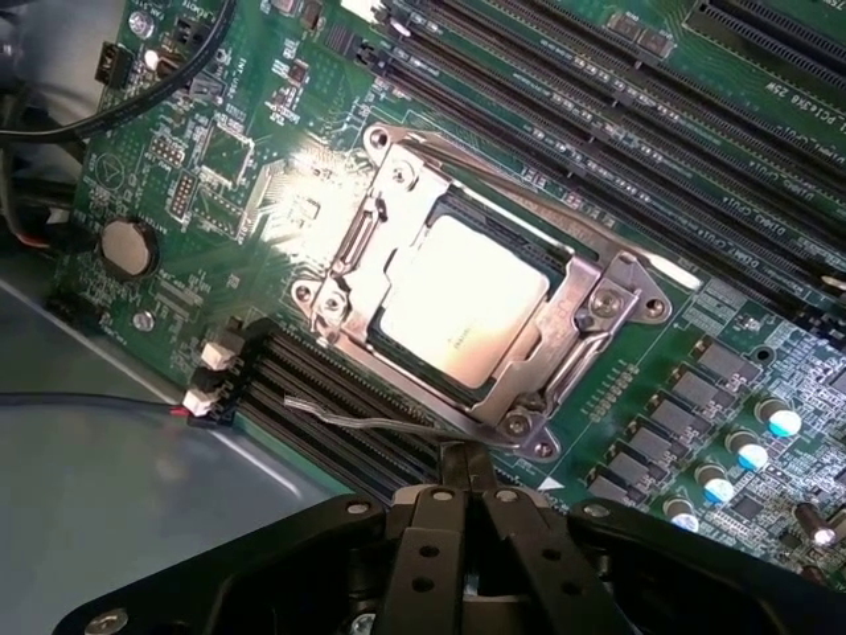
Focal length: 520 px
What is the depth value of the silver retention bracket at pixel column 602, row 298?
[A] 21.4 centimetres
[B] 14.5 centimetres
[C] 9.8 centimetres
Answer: [B] 14.5 centimetres
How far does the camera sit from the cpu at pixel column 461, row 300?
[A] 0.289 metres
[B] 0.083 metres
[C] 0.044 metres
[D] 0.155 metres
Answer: [D] 0.155 metres
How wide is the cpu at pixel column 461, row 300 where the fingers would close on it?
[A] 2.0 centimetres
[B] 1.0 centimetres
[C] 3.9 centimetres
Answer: [C] 3.9 centimetres
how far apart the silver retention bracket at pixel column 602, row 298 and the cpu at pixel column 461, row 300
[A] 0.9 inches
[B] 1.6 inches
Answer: [B] 1.6 inches
